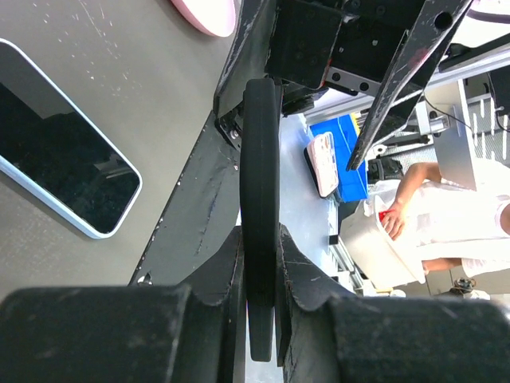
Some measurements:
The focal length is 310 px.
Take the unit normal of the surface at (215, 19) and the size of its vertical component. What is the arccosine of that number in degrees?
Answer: 20 deg.
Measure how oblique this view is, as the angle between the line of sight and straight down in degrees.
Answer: 63 deg.
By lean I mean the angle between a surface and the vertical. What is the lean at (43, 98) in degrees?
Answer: 88 deg.
